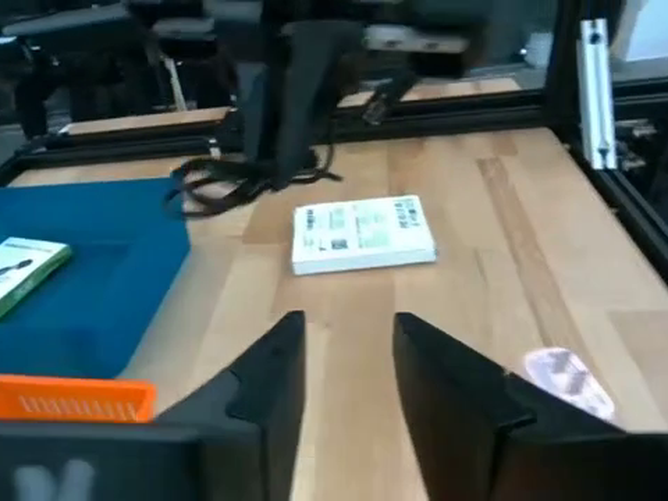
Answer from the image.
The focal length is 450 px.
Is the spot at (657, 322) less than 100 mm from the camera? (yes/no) no
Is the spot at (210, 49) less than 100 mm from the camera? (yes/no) no
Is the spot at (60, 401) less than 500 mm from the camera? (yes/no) yes
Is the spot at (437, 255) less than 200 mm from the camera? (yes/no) no
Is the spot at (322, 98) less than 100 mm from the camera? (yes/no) no
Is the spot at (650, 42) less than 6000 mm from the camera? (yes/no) yes
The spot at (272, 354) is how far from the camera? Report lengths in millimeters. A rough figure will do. about 79 mm
